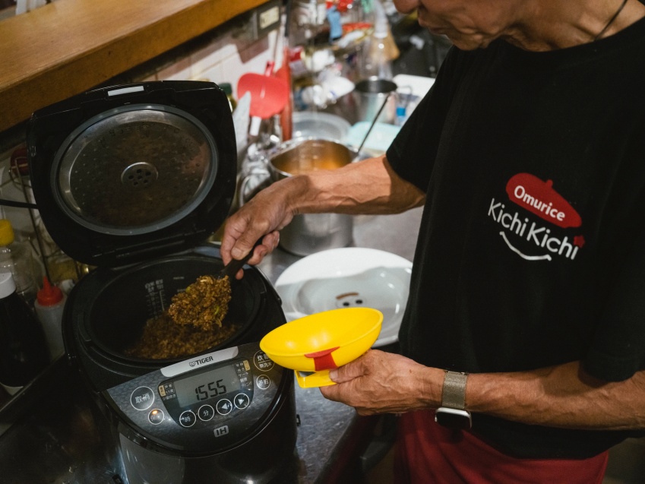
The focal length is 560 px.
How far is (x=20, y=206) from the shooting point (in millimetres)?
920

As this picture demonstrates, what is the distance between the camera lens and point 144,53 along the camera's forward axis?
3.96ft

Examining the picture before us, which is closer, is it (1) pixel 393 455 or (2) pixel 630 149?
(2) pixel 630 149

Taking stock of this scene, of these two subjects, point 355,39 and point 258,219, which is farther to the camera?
point 355,39

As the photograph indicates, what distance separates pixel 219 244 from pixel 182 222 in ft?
0.38

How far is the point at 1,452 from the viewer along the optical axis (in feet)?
3.26

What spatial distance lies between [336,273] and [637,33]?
89 centimetres

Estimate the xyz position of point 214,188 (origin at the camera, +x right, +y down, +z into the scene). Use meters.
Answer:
(-0.20, -0.10, 1.03)

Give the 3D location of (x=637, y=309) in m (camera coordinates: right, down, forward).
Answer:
(0.39, 0.08, 0.70)

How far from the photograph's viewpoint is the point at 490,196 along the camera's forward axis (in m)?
0.87

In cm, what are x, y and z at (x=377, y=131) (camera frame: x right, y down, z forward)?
(21, -41, 209)

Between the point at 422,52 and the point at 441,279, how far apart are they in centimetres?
214

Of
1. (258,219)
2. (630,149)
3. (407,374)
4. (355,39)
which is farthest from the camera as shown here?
(355,39)

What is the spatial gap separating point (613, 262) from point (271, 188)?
66 cm

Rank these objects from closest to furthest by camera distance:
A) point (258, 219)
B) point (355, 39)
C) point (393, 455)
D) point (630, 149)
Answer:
point (630, 149)
point (258, 219)
point (393, 455)
point (355, 39)

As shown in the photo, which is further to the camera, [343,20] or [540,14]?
[343,20]

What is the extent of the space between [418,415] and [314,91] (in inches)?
51.1

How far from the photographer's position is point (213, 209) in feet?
3.44

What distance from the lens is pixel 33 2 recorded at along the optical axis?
124cm

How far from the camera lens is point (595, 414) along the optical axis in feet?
2.62

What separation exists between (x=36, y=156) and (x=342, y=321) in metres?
0.52

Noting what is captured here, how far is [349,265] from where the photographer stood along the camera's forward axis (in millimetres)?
1456

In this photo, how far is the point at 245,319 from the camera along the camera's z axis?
1052mm
